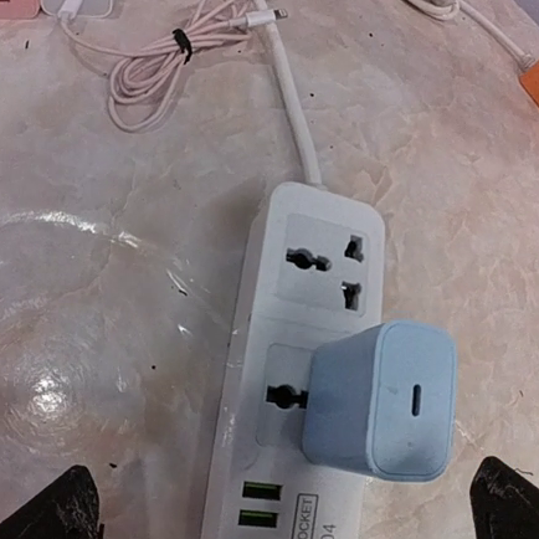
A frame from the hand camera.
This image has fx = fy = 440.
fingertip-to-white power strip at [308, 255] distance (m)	0.09
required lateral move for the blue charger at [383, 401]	right
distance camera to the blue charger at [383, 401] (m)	0.10
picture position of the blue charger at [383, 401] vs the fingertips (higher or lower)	higher
